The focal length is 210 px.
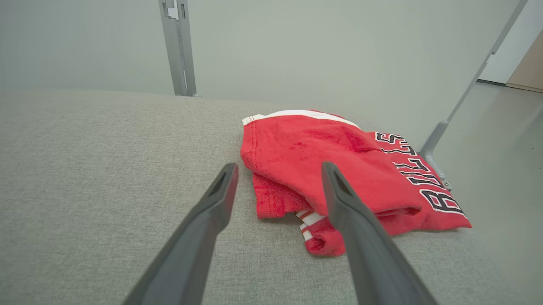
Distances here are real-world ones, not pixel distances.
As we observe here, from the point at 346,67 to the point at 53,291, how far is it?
29.85 inches

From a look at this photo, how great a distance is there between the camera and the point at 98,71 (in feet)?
2.140

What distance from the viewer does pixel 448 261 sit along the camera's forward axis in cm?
19.9

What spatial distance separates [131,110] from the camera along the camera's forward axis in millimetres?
336

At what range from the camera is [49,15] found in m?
0.550

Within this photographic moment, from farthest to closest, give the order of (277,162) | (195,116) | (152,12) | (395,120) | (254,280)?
(395,120) > (152,12) > (195,116) > (277,162) > (254,280)

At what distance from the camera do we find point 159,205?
204mm

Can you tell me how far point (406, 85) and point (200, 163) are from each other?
2.441 ft

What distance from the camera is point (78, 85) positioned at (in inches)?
26.62

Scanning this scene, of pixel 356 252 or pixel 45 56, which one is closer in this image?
pixel 356 252

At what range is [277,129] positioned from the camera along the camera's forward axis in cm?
24.9

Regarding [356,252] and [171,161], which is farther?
[171,161]

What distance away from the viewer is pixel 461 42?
0.613 meters

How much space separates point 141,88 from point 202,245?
78.6 cm

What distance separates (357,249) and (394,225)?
16.6 centimetres

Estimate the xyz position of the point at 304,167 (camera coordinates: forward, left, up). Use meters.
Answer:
(0.200, -0.031, -0.014)

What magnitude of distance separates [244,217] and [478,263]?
9.49 inches

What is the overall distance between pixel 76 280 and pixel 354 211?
0.203 metres

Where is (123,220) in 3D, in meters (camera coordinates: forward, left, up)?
(0.187, 0.135, -0.062)

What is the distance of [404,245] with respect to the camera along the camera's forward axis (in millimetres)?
205

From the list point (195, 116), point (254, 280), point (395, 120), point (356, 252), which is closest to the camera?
point (356, 252)

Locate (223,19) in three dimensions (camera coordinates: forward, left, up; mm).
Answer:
(585, 137, 378)

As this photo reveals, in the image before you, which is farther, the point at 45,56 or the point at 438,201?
the point at 45,56
